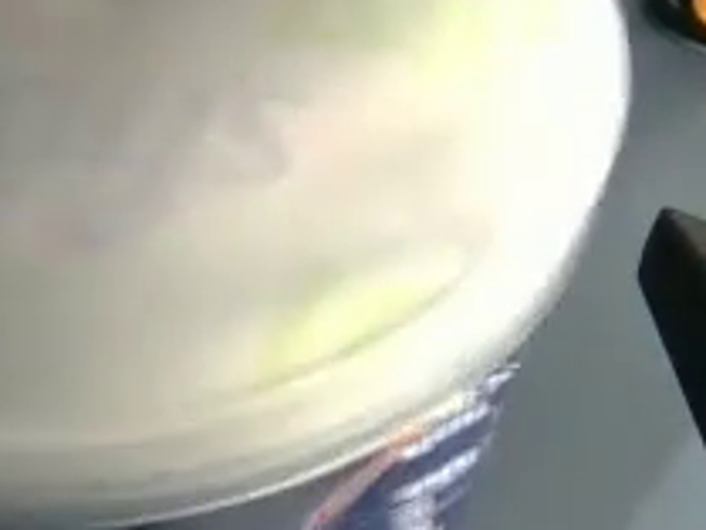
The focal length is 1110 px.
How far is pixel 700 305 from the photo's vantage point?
0.12m

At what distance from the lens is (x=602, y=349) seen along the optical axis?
32.6 cm

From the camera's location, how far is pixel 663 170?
0.38 m

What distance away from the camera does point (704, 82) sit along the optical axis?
41.4 centimetres

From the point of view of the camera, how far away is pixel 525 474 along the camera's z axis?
11.64 inches

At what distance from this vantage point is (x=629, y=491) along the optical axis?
295 mm
